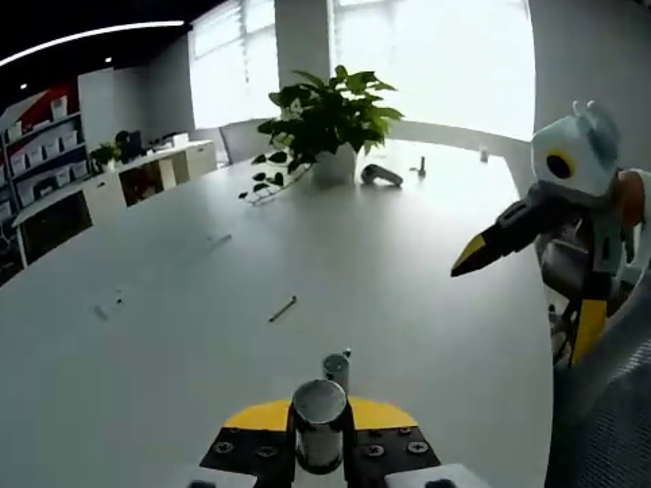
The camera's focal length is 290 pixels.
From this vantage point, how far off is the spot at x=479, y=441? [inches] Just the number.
6.9
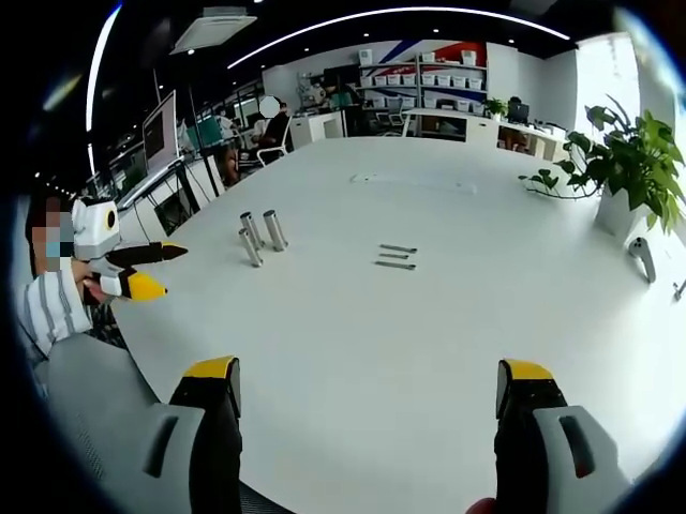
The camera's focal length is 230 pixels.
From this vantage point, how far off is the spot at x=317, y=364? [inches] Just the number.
8.0
